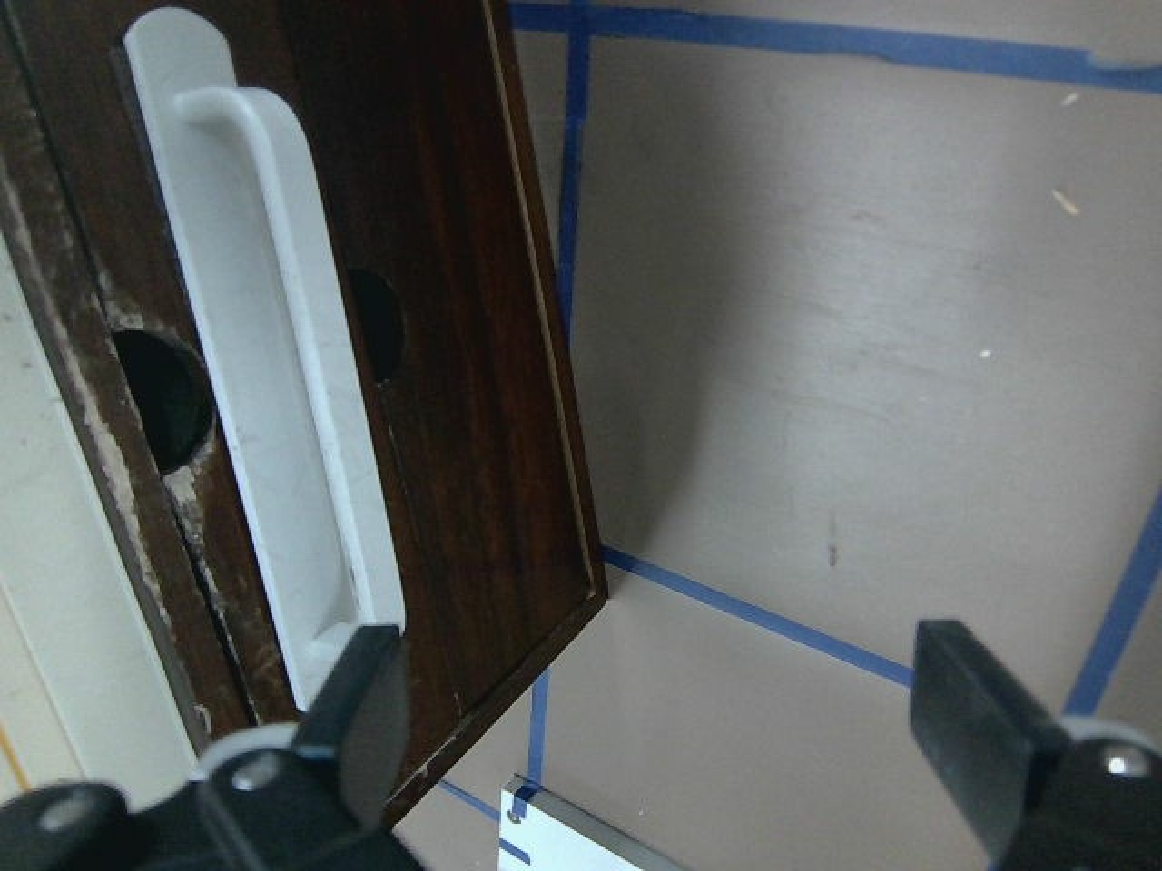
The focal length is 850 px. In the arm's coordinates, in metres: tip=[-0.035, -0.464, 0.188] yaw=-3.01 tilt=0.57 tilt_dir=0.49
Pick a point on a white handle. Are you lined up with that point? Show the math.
White handle: at (227, 144)
Spot straight below the gripper: (905, 360)
Gap right in the image ≈ -0.139 m
Gap up in the image ≈ 0.084 m
Image right, in the arm's axes = (cos(yaw), sin(yaw)) = (cos(-3.01), sin(-3.01)) = (-0.991, -0.131)
Image up, in the arm's axes = (-sin(yaw), cos(yaw)) = (0.131, -0.991)
Move = gap right * image right + gap up * image up = -0.139 * (-0.991, -0.131) + 0.084 * (0.131, -0.991) = (0.149, -0.065) m
New position = tip + move = (-0.035, -0.464) + (0.149, -0.065) = (0.114, -0.529) m
Distance to move = sqrt(0.149^2 + (-0.065)^2) = 0.163 m
Lined up (within 0.02 m)? 0.163 >= 0.02, so no
